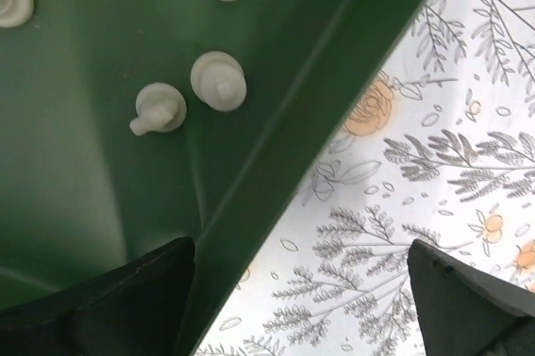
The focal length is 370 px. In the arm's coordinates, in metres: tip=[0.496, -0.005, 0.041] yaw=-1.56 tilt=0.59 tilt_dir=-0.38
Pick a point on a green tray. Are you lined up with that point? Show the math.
Green tray: at (85, 186)
Where the gripper would land: (286, 224)
Error right in the picture: about -0.082 m
Error up in the picture: about 0.024 m
Picture right, in the arm's axes = (cos(yaw), sin(yaw)) = (cos(-1.56), sin(-1.56)) = (0.011, -1.000)
Picture up, in the arm's axes = (-sin(yaw), cos(yaw)) = (1.000, 0.011)
Move = error right * picture right + error up * picture up = -0.082 * (0.011, -1.000) + 0.024 * (1.000, 0.011) = (0.023, 0.082) m
Target = tip + move = (0.496, -0.005) + (0.023, 0.082) = (0.519, 0.077) m
Length of the move = sqrt(0.023^2 + 0.082^2) = 0.085 m
Lined up (within 0.02 m)? 0.085 >= 0.02, so no
